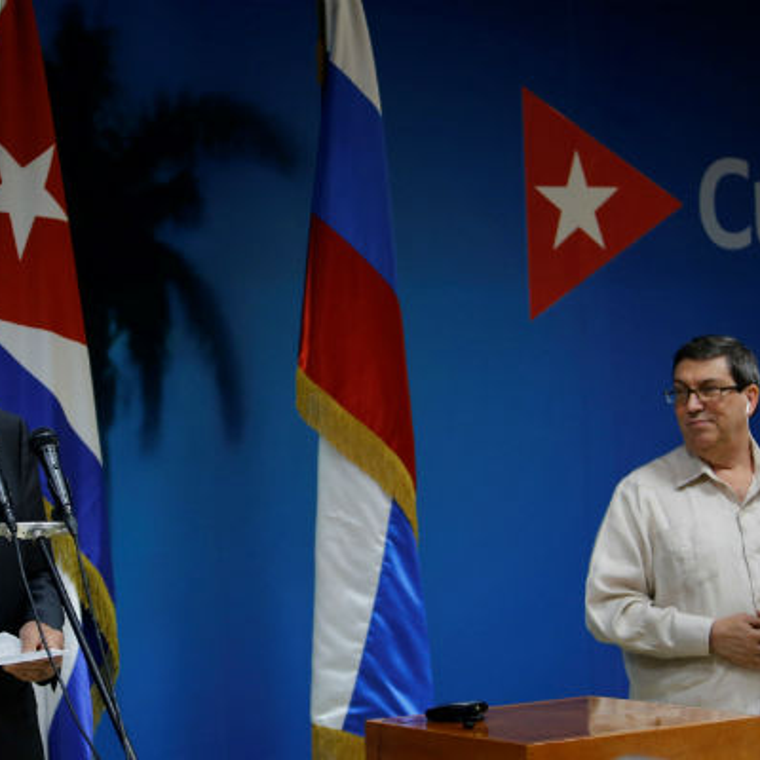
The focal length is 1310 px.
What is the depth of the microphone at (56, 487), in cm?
206.4
